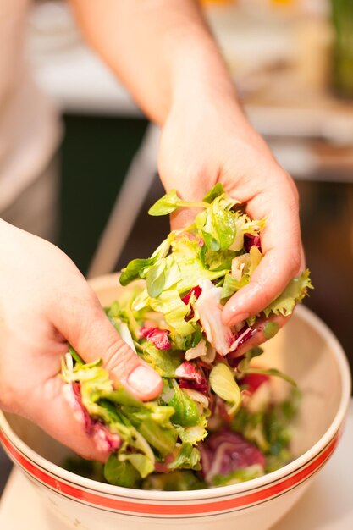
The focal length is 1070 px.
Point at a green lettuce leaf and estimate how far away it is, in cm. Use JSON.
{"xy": [225, 386], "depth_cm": 70.0}
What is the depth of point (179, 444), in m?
0.675
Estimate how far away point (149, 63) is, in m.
0.897
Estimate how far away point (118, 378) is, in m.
0.656
